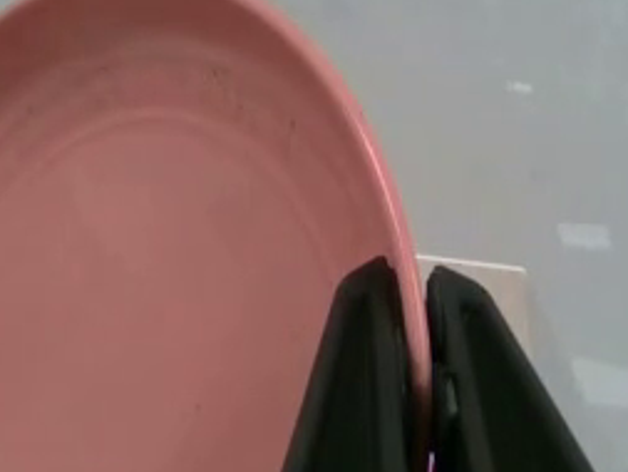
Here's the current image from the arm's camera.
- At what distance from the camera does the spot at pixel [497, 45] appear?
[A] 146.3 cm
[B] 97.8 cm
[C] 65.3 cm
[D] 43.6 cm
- C
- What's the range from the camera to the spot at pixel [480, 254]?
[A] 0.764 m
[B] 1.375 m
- A
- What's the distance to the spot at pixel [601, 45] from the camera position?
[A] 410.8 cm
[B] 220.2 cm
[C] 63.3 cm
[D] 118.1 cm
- C
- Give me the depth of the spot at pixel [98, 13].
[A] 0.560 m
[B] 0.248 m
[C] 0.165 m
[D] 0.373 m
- C
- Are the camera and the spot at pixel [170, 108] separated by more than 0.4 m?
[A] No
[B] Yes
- A
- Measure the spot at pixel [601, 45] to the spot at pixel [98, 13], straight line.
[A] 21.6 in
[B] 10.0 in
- A
